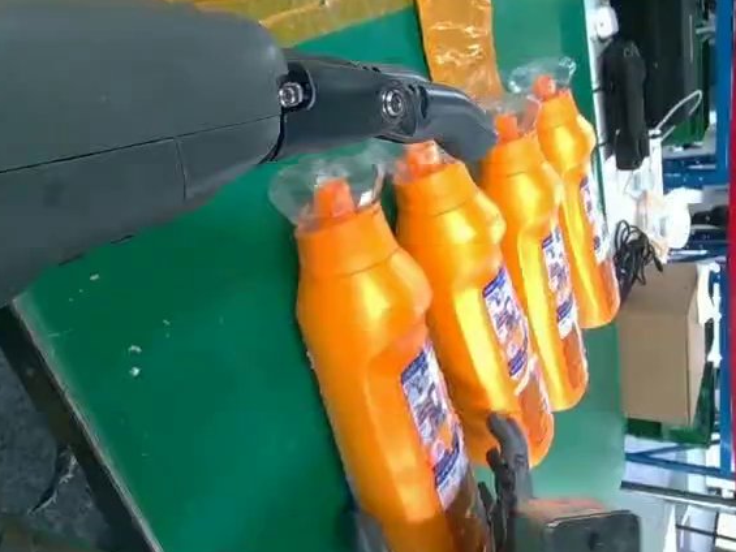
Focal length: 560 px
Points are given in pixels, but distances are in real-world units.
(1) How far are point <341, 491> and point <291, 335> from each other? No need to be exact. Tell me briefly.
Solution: Straight line: 11 cm.
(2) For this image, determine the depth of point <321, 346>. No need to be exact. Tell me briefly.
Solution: Roughly 30 cm from the viewpoint.
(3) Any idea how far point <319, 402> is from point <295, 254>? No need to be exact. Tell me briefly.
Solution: Estimated: 9 cm.
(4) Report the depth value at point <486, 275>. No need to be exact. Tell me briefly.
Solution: Around 35 cm.
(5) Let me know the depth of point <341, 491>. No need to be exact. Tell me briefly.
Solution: Its depth is about 35 cm.
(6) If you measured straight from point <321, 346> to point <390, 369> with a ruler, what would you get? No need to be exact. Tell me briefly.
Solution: Somewhere around 4 cm.
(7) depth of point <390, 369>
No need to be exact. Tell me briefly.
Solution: I'd say 29 cm.
